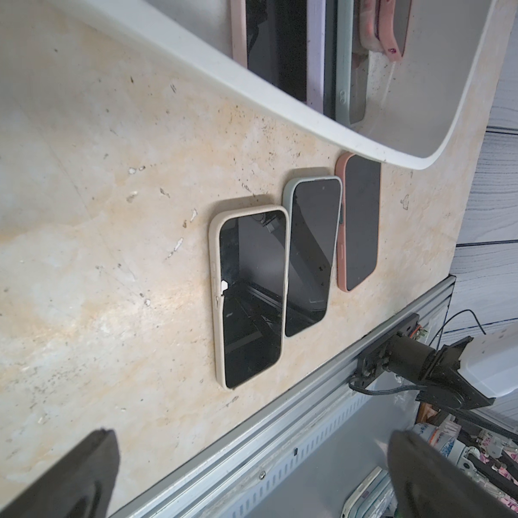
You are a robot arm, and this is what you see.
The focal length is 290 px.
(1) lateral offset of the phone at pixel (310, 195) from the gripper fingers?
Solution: 6.0 centimetres right, roughly.
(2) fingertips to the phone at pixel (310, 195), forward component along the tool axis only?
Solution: 19.6 centimetres from the fingertips.
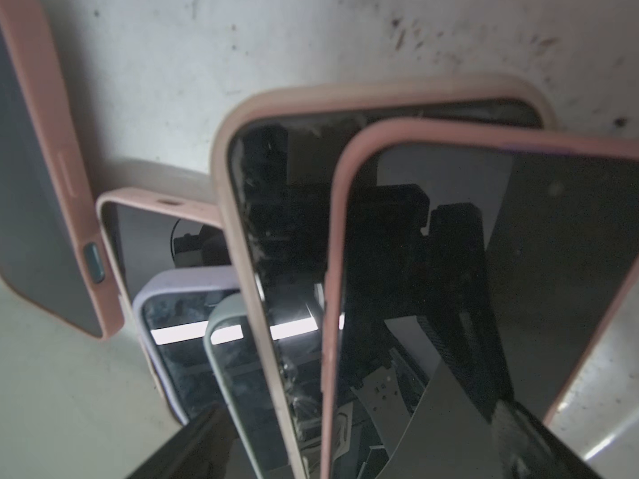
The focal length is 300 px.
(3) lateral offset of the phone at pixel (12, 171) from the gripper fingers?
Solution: 14.2 centimetres left, roughly.
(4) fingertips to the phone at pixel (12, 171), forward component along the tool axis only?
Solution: 5.4 centimetres from the fingertips.
